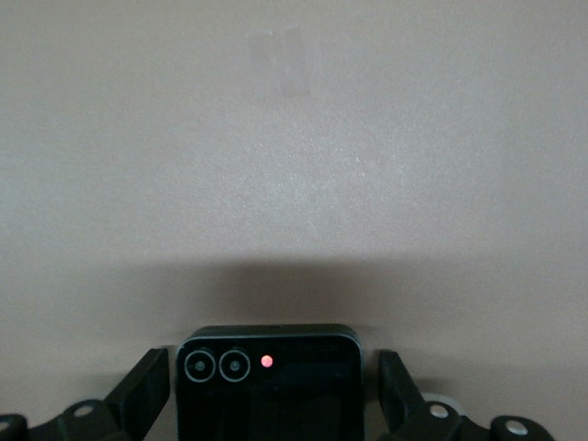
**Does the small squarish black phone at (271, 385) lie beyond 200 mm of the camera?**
No

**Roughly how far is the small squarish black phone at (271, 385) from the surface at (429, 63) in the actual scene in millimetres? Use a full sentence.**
The segment joining the small squarish black phone at (271, 385) and the surface at (429, 63) has a length of 143 mm.

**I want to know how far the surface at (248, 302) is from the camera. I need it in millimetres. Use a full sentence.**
In this image, the depth of the surface at (248, 302) is roughly 147 mm.

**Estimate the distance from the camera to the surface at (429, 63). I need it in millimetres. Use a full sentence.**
The distance from the camera to the surface at (429, 63) is 146 mm.

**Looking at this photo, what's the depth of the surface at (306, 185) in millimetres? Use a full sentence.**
In camera coordinates, the surface at (306, 185) has a depth of 147 mm.

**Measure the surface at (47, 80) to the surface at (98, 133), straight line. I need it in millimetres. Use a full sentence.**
The straight-line distance between the surface at (47, 80) and the surface at (98, 133) is 32 mm.

